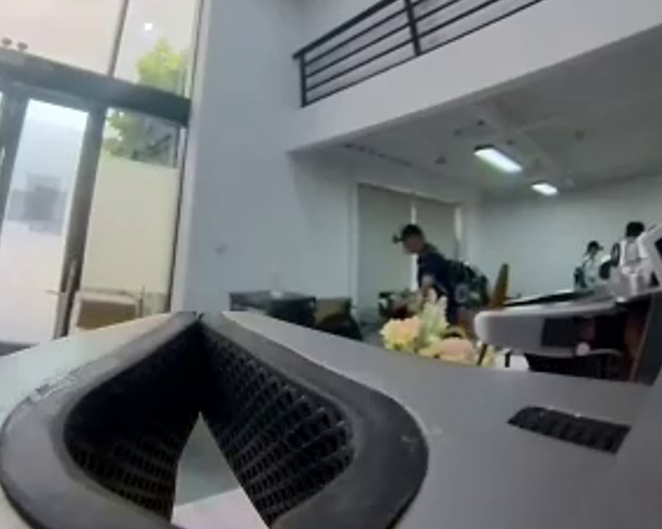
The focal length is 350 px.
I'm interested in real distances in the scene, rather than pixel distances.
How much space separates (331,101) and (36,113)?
287.2 centimetres

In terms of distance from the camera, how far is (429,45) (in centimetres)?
285.8

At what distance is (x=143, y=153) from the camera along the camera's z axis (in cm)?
284.8

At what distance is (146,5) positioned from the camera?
2.636m

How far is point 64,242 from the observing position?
2.419 meters

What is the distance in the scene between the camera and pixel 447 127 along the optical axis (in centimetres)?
376.1

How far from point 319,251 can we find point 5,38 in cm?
398.9

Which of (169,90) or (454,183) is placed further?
(454,183)

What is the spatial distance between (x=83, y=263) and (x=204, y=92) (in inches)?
80.13

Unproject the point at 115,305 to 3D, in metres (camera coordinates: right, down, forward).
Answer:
(-1.595, 0.415, 2.481)

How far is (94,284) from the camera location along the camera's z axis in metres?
2.643

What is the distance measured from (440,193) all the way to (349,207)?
2438 mm

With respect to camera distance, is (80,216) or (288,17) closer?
(80,216)

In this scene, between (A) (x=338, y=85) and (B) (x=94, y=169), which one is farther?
(A) (x=338, y=85)

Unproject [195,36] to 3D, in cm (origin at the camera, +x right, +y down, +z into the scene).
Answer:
(-133.5, -243.1, 307.0)

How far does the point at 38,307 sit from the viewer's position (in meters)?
2.329

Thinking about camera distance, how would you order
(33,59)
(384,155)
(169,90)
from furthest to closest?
(384,155)
(169,90)
(33,59)

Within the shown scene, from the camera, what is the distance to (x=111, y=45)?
2419mm

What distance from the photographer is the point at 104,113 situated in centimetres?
249.6

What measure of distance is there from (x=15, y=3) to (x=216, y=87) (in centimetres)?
222.6

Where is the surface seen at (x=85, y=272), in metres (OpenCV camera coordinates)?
(-1.999, 0.198, 2.570)

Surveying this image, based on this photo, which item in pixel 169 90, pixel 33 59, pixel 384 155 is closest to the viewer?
pixel 33 59

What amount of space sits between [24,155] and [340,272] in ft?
12.096
